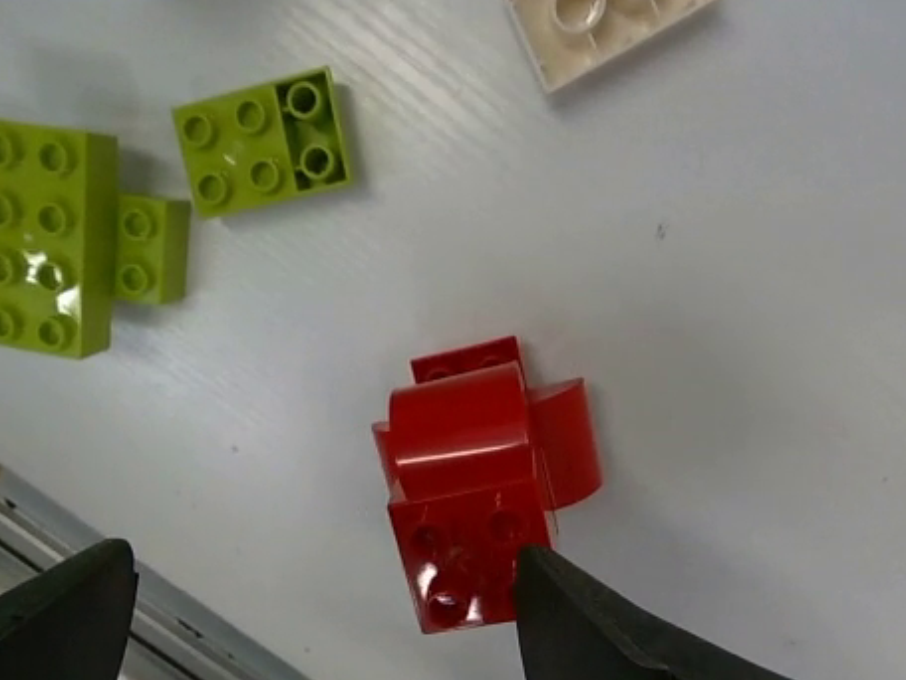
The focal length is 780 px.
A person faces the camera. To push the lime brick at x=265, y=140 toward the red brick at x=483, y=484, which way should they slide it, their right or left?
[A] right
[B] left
B
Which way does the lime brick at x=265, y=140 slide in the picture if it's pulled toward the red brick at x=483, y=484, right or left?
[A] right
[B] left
A
